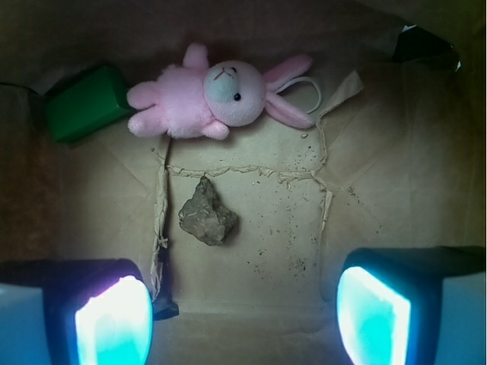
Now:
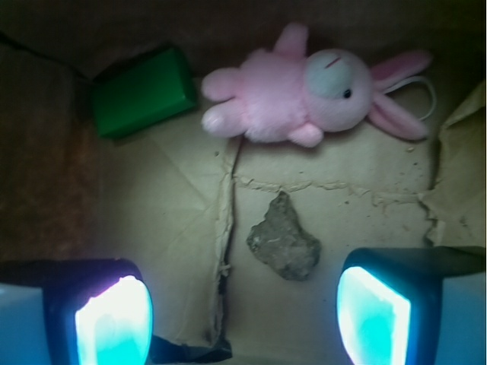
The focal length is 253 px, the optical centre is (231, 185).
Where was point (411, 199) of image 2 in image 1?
[307, 176]
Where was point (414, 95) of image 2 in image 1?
[305, 91]
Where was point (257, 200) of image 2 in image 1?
[188, 185]
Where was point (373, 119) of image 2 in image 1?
[271, 114]
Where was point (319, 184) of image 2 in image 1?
[235, 168]
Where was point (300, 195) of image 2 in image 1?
[221, 179]
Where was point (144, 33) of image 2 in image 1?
[81, 55]
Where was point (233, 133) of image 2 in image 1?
[155, 133]
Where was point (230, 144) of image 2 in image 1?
[162, 141]
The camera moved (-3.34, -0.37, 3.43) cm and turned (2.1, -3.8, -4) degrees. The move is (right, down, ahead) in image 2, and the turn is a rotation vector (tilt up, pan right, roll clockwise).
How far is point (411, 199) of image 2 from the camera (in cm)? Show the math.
In image 1: (307, 176)
Lens distortion: too large to triangulate
Depth by eye ≈ 12.6 cm
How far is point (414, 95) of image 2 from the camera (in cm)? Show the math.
In image 1: (305, 91)
Lens distortion: too large to triangulate
Depth by eye ≈ 12.4 cm
